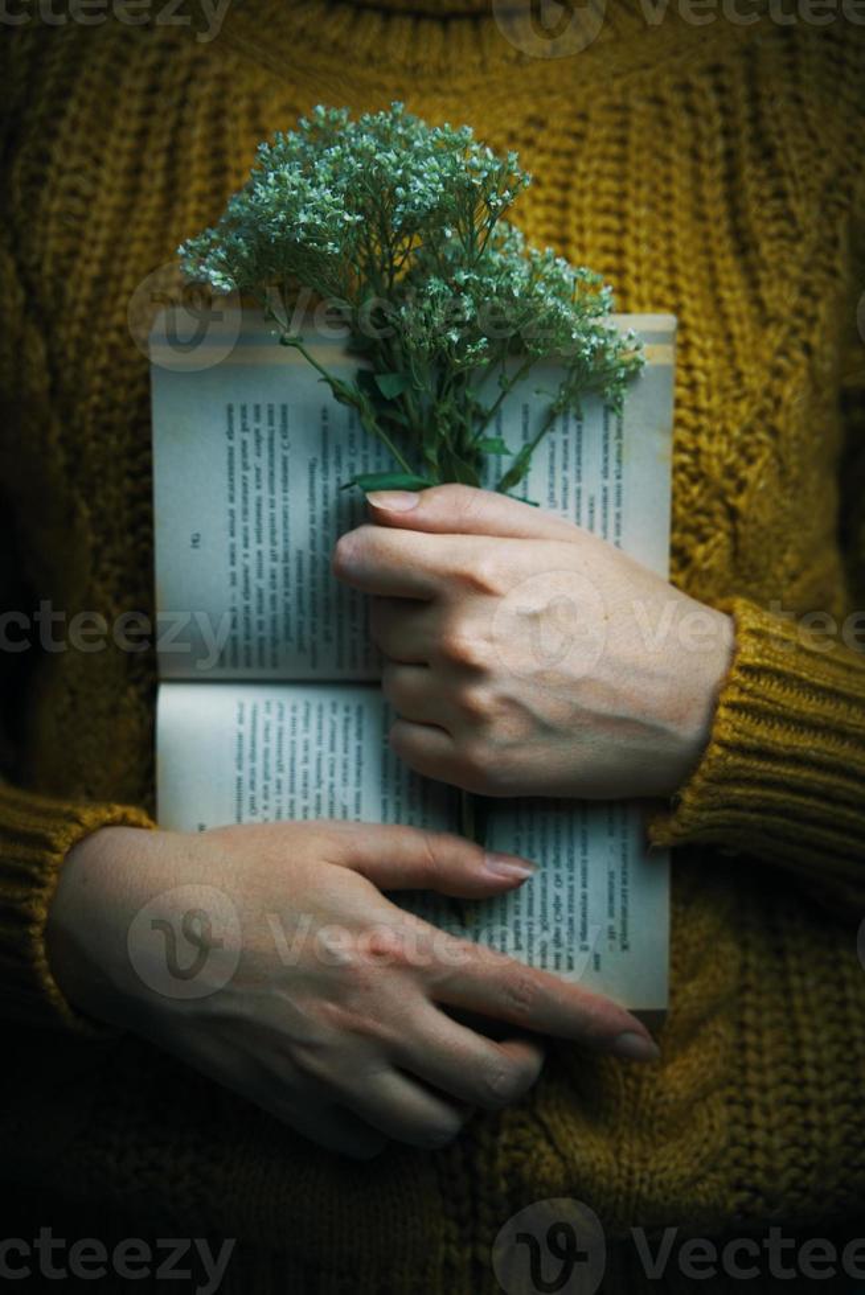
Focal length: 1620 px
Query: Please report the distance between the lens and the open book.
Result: 0.490 m
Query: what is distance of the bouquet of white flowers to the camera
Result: 0.447 m
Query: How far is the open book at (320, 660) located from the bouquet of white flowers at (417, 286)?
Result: 0.116 m
